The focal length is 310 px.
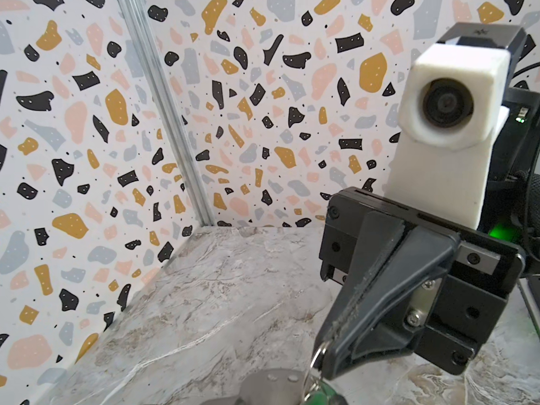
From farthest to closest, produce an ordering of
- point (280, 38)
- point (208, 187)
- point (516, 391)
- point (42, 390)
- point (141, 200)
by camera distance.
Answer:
point (208, 187)
point (141, 200)
point (280, 38)
point (42, 390)
point (516, 391)

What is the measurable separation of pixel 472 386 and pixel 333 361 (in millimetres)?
378

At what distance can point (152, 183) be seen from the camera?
772mm

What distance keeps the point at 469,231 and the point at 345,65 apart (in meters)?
0.565

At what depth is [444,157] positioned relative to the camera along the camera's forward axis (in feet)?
0.485

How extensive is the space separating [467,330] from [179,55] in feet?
2.548

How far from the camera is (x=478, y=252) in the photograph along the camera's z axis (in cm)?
14.3

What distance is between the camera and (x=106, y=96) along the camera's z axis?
2.219 ft

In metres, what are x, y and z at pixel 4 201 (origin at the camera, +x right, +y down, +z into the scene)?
(-0.403, 0.001, 0.497)

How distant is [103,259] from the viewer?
0.638 metres

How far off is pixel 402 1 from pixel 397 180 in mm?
539

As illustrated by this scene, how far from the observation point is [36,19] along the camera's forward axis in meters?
0.568

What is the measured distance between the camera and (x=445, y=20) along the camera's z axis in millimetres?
564

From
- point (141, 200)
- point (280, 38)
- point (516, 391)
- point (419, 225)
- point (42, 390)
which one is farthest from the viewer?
point (141, 200)

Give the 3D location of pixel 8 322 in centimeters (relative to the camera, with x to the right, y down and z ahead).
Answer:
(-40.4, 17.5, 48.2)

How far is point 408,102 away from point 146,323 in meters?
0.595

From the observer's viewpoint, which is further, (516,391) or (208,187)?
(208,187)

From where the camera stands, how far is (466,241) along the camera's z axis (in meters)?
0.151

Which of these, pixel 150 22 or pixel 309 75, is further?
pixel 150 22

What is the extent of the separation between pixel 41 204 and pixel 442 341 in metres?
0.618

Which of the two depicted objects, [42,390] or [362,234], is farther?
[42,390]

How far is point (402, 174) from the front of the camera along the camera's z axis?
16.9 centimetres

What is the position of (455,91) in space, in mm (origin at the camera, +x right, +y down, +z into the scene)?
(76, -41, 127)
